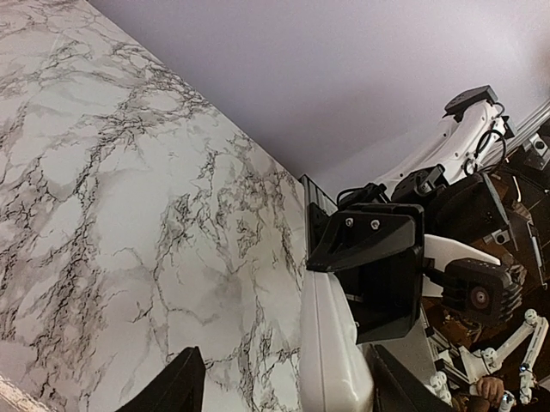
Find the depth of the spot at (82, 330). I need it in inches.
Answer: 6.3 in
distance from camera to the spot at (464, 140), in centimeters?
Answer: 34.1 cm
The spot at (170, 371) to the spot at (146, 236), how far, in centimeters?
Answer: 21.0 cm
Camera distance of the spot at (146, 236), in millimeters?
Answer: 259 mm
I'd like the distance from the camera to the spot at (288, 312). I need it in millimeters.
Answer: 347 mm
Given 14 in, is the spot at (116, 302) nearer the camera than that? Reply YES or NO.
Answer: YES
